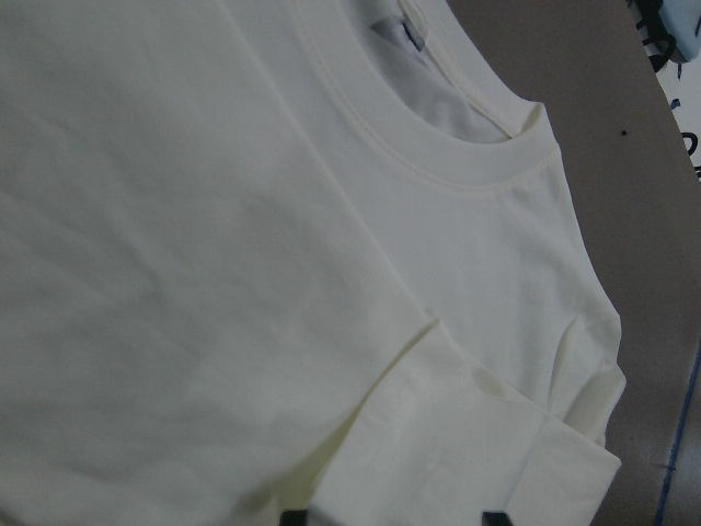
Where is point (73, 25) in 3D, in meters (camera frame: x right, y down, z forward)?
(-0.075, -0.064, 0.136)

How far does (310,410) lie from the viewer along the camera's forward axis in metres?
0.182

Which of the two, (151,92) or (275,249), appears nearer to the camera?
(151,92)

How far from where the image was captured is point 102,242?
14.0 cm

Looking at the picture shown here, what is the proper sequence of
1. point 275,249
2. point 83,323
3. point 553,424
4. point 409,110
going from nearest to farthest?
point 83,323 → point 275,249 → point 409,110 → point 553,424

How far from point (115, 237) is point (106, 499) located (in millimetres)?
72

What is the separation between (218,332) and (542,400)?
0.195 meters

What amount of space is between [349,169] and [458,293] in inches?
3.21

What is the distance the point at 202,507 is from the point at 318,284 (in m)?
0.081

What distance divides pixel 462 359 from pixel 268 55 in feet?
0.511

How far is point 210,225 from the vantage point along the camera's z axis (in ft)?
0.524

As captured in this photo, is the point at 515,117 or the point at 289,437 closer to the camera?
the point at 289,437

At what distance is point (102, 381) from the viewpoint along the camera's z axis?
0.139m

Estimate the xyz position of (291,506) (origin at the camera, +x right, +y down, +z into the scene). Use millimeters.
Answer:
(-21, 85, 175)

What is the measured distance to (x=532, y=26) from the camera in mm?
282

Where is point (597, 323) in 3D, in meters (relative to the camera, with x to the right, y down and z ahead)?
(0.151, 0.039, 0.312)

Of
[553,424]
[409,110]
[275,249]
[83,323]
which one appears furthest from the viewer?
[553,424]

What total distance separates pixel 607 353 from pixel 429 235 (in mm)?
166

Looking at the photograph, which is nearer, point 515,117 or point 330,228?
point 330,228

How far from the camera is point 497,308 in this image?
0.255 meters

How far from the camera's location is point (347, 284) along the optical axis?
195 millimetres

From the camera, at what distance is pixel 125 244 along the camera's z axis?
144 millimetres

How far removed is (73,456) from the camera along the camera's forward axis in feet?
0.438
